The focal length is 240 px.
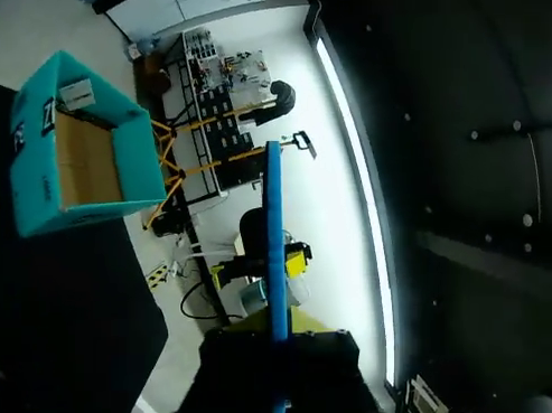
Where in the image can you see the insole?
[276,241]

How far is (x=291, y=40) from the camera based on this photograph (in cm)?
304.6

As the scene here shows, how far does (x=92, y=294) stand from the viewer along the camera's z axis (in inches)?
14.25

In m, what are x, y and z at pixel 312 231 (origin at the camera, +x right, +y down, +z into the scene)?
(0.500, 0.330, 3.153)

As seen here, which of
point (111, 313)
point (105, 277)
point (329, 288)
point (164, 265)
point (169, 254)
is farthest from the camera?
point (329, 288)

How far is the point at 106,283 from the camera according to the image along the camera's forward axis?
1.401ft

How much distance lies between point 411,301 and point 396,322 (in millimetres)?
410

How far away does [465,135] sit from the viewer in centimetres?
188.3

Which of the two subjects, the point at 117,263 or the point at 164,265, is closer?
the point at 117,263

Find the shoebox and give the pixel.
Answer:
[31,179]

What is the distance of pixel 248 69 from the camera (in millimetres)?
3011

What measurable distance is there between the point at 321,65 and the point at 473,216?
9.673 ft

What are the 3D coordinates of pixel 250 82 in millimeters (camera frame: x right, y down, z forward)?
(-369, -1773, 3015)

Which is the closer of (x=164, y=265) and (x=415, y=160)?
(x=164, y=265)

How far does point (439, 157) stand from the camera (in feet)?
7.823

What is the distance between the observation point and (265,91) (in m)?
3.036

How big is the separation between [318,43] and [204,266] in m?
3.583

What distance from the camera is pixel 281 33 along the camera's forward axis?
3015 mm

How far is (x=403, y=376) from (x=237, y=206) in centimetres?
444.3
